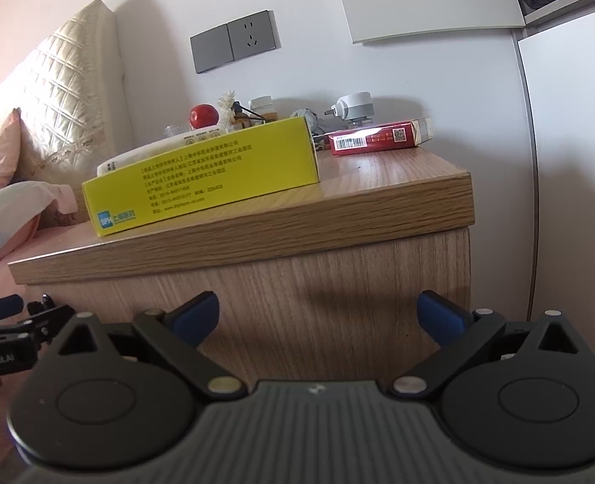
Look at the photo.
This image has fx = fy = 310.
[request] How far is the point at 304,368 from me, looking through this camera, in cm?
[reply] 19
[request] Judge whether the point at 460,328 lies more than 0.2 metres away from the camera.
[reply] No
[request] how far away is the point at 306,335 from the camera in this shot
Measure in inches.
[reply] 7
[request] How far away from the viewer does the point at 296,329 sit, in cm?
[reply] 18
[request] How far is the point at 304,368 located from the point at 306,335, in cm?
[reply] 3
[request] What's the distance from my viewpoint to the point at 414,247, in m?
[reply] 0.14
